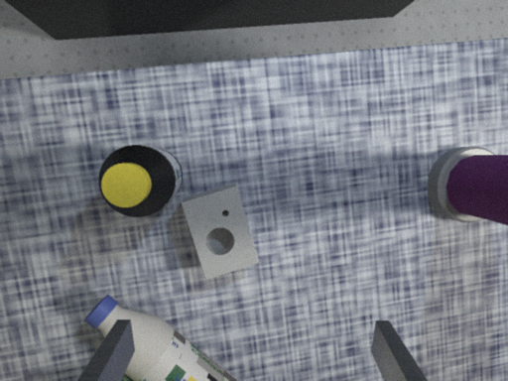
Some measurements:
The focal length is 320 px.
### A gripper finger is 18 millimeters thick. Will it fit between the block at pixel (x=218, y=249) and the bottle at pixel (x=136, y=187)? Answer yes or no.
No

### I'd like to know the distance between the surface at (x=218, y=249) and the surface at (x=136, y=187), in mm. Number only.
141

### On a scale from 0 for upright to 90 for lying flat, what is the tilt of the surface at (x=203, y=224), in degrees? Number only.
90

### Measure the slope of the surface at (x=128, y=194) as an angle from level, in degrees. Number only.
0

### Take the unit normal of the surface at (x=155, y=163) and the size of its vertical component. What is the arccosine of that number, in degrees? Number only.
57

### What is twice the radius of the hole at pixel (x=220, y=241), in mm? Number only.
28

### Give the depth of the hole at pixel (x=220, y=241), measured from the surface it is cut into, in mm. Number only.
22

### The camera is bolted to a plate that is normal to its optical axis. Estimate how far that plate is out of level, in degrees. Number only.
10

